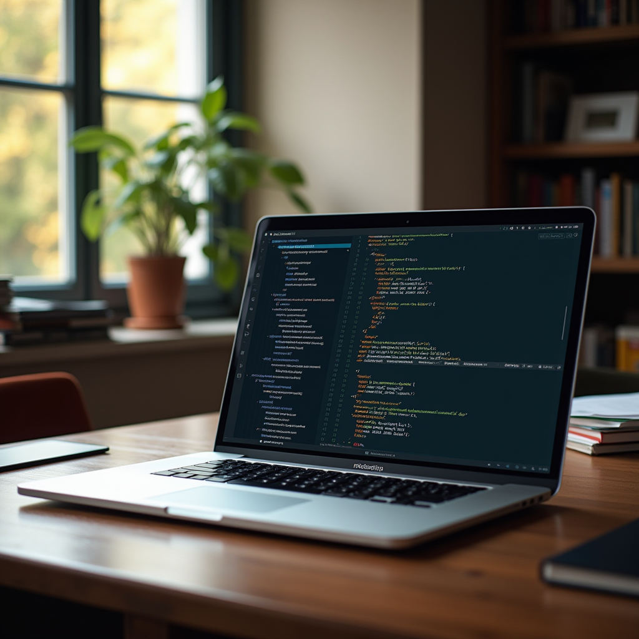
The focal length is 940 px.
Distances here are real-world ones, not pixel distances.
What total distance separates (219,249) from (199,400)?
521 millimetres

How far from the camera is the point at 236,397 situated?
1103 mm

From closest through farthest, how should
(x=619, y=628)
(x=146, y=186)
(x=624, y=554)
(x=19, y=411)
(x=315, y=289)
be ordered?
(x=619, y=628) → (x=624, y=554) → (x=315, y=289) → (x=19, y=411) → (x=146, y=186)

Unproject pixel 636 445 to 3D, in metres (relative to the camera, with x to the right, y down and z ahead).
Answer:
(0.42, 0.17, 1.25)

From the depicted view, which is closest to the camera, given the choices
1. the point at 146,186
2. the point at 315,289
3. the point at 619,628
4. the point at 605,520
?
the point at 619,628

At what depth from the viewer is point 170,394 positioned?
2912 mm

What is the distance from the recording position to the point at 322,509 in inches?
32.5

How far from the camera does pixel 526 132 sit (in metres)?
3.47

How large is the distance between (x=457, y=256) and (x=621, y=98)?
260 cm

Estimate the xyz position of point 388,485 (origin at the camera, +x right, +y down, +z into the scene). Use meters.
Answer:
(0.07, 0.16, 0.90)

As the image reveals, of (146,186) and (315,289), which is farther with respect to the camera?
(146,186)

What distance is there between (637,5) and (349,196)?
1.18 meters

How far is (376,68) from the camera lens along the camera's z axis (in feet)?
10.5

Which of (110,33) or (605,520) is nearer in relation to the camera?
(605,520)

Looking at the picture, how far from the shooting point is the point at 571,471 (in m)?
1.11

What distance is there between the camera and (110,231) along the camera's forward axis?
2805mm

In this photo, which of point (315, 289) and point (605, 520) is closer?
point (605, 520)

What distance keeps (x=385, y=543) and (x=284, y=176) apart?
7.97ft

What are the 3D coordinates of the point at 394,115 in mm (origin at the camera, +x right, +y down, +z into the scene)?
(255, -692, 3168)

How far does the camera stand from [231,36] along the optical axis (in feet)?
11.5

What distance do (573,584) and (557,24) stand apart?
3.06 metres

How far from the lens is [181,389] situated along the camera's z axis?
2.95 metres

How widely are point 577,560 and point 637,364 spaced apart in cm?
271
